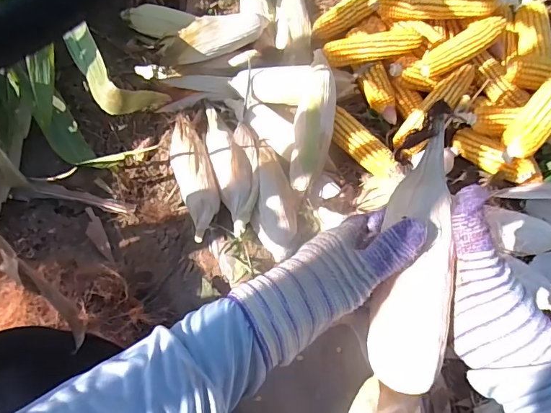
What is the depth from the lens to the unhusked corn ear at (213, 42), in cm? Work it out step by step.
Opposite edges: (160, 54), (264, 18)
Actual size parallel to the image plane ≈ 20.6 cm
Size in pixels = √((264 − 160)² + (54 − 18)²) = 110 px
Focal length ≈ 420 px
Distance from the camera = focal length × actual size / size in pixels = 420 × 20.6 / 110 = 78.7 cm
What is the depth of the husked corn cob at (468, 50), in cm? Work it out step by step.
Opposite edges: (421, 73), (506, 18)
Actual size parallel to the image plane ≈ 17.0 cm
Size in pixels = √((506 − 421)² + (73 − 18)²) = 101 px
Distance from the camera = focal length × actual size / size in pixels = 420 × 17.0 / 101 = 70.7 cm
